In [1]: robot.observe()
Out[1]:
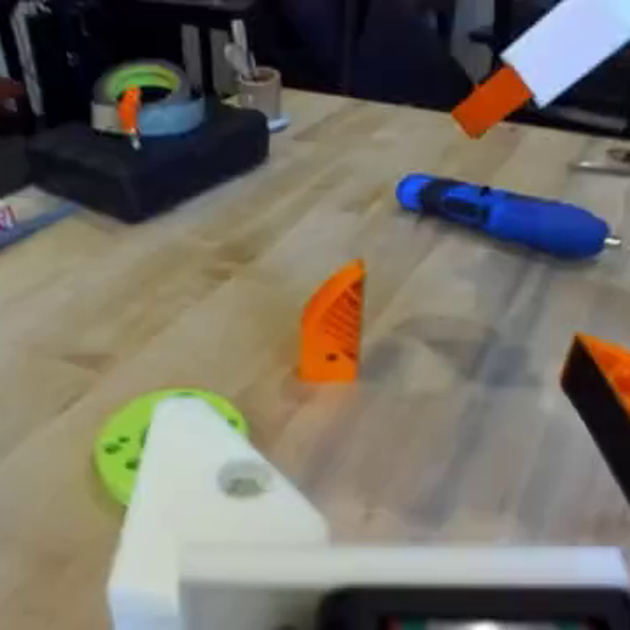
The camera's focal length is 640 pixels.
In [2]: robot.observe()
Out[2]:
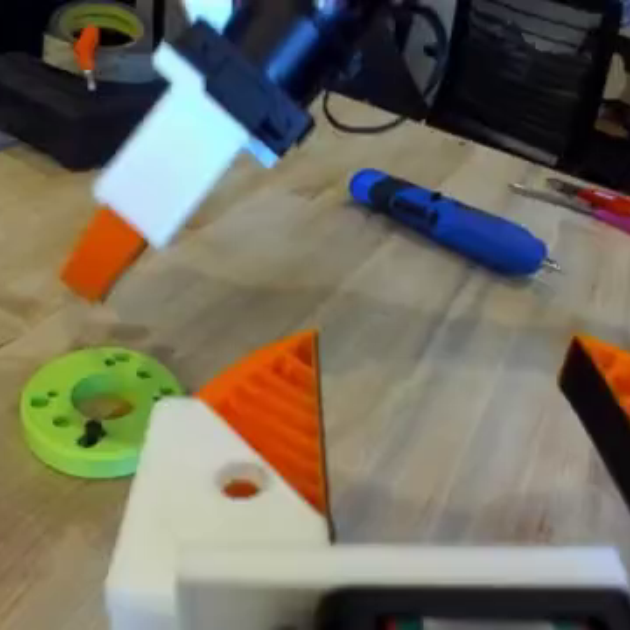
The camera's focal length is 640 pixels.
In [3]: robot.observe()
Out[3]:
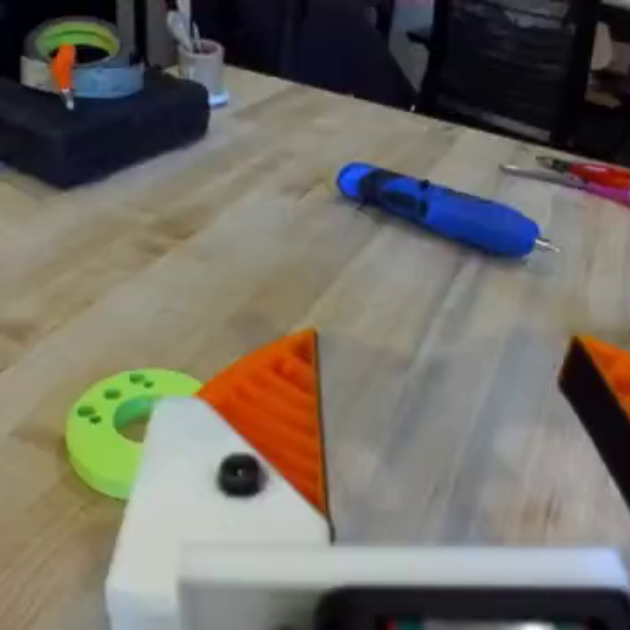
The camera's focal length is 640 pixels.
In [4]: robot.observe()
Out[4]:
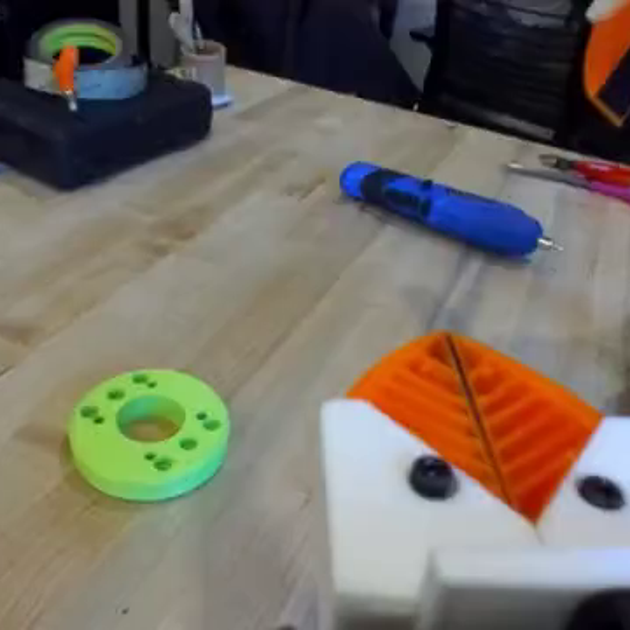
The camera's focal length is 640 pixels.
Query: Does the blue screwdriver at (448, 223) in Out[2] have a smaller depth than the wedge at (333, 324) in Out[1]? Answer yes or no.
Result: No
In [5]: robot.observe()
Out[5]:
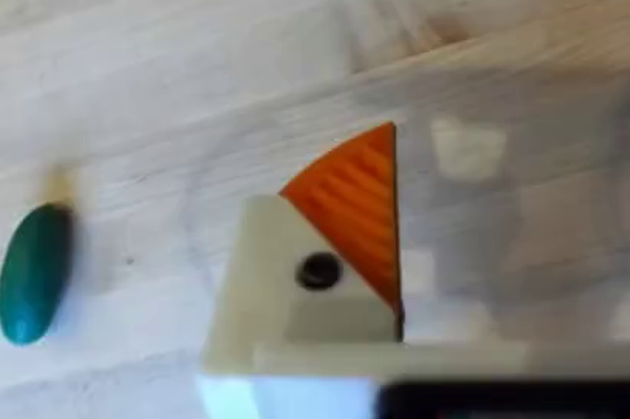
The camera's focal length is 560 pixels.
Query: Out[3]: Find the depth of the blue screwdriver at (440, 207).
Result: 606 millimetres
